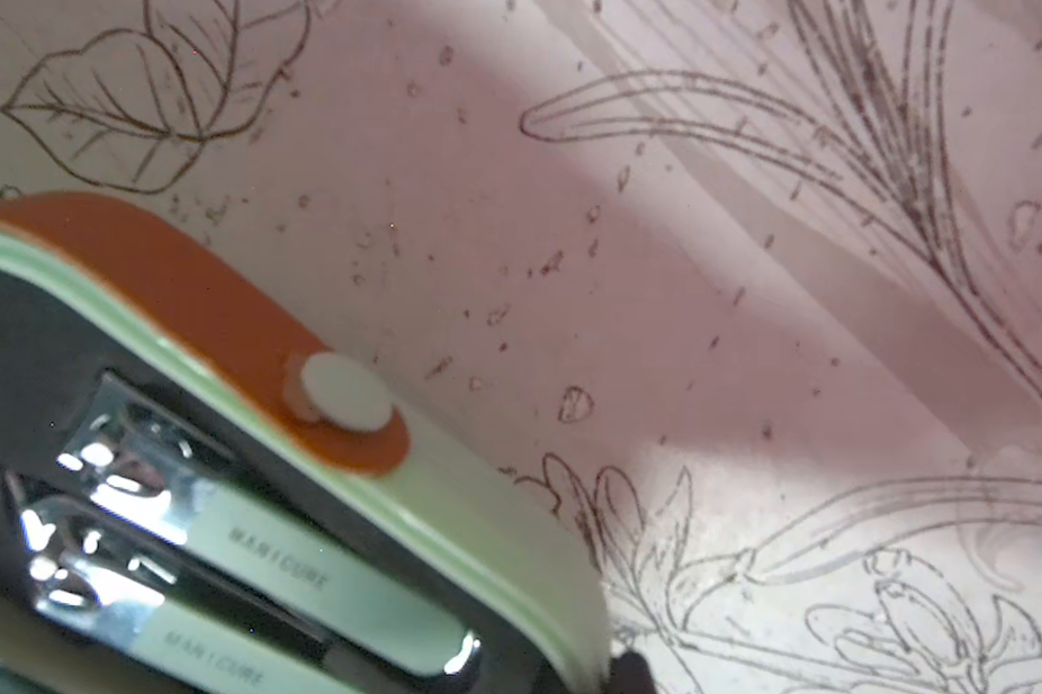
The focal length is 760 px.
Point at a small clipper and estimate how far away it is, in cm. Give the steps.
Pixel: (145, 466)
Endpoints: (82, 425), (458, 673)
Size in pixels = sqrt((458 - 82)^2 + (673 - 425)^2) = 450 px
Physical size ≈ 5.2 cm
Depth = focal length * physical size / size in pixels = 760 * 5.2 / 450 = 8.8 cm
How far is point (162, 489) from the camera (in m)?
0.089
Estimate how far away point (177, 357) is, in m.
0.081
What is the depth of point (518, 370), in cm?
12.4
